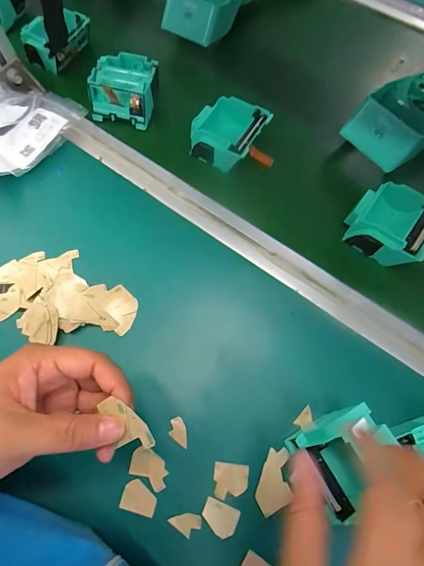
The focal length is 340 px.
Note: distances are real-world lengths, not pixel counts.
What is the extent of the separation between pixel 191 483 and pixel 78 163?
0.36 m

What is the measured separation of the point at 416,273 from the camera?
0.39 meters

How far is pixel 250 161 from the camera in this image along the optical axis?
0.45 meters

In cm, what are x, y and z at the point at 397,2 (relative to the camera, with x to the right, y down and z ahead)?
(27.2, -41.1, 50.2)

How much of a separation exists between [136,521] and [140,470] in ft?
0.12

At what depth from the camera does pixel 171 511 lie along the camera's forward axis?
0.29m

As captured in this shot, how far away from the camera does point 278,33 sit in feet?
1.63

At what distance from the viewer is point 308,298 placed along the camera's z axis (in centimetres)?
35.2

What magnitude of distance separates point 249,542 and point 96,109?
1.603ft

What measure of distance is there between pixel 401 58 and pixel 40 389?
0.62m

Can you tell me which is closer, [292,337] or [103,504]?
[103,504]

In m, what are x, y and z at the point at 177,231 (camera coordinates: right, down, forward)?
(-0.039, -0.058, 0.387)

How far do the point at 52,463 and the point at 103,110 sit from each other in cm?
39.4

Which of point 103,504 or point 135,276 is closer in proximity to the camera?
point 103,504

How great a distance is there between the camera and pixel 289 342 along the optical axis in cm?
34.6

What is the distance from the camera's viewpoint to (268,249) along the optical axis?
36.8 cm

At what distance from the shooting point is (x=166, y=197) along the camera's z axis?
39.4 cm

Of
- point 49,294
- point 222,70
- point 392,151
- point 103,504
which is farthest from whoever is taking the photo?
point 222,70

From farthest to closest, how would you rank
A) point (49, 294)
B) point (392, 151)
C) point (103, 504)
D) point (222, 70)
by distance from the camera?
point (222, 70)
point (392, 151)
point (49, 294)
point (103, 504)

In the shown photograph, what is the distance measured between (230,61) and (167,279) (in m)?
0.34

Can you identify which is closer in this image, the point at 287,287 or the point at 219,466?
the point at 219,466

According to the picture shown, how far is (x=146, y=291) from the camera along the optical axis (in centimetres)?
37.4

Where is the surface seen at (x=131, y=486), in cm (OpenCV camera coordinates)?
(-6.9, 17.4, 29.3)
